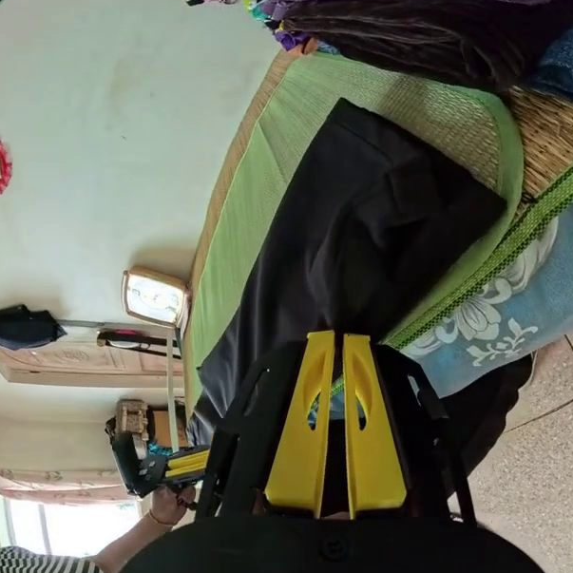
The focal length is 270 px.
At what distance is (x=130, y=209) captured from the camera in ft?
3.385

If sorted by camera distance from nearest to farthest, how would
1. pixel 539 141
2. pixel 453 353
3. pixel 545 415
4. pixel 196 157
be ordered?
pixel 539 141 → pixel 453 353 → pixel 545 415 → pixel 196 157

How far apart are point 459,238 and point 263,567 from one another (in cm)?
16.2

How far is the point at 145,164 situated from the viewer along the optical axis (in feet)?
3.028

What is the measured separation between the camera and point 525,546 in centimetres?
26.6

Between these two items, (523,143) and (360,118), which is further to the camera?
(360,118)

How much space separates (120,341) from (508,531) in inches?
79.53

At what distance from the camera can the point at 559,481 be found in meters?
0.275

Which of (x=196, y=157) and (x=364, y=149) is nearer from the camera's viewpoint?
(x=364, y=149)

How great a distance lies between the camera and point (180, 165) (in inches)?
37.90

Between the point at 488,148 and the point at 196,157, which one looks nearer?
the point at 488,148

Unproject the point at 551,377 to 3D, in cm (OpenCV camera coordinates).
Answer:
(58.8, 17.7, 37.8)

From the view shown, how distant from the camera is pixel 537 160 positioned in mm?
95

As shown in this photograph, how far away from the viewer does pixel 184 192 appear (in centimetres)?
104.2

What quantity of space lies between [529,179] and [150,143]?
1097 millimetres

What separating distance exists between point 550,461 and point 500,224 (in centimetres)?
66.5

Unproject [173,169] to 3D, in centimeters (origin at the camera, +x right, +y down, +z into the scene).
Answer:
(-43.9, -45.3, 96.5)

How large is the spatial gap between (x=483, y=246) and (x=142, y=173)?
113.5 centimetres

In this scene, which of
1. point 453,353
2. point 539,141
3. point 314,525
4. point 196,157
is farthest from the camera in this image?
point 196,157

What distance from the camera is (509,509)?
14.03 inches

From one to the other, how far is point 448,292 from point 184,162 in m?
1.064

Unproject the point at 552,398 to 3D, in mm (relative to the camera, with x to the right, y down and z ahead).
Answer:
(590, 224, 362)

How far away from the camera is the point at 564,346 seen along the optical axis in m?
0.364
